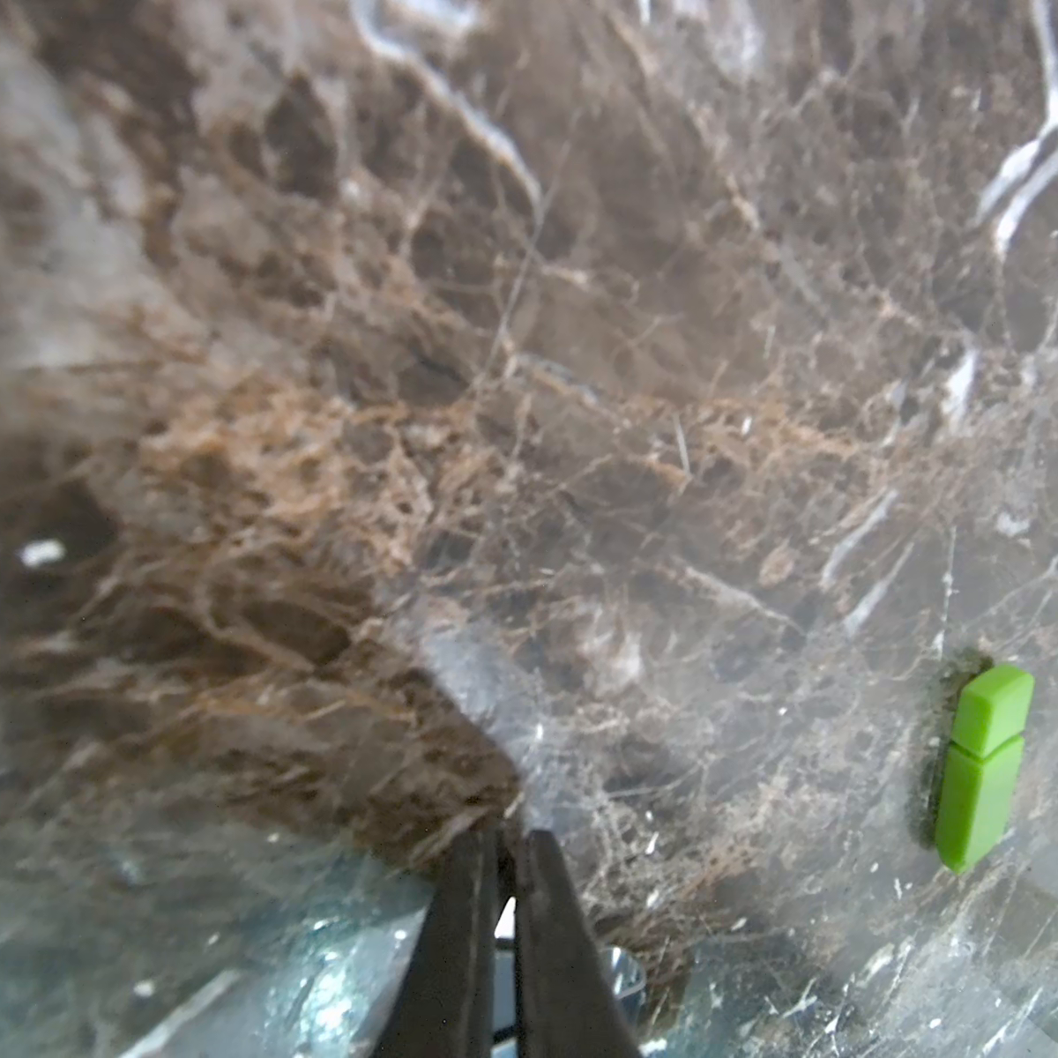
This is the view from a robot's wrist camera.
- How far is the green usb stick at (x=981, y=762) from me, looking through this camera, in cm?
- 15.4 cm from the camera.
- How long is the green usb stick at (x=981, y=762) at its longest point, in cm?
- Roughly 6.0 cm at its longest.
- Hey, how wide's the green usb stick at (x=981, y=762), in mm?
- Somewhere near 21 mm.
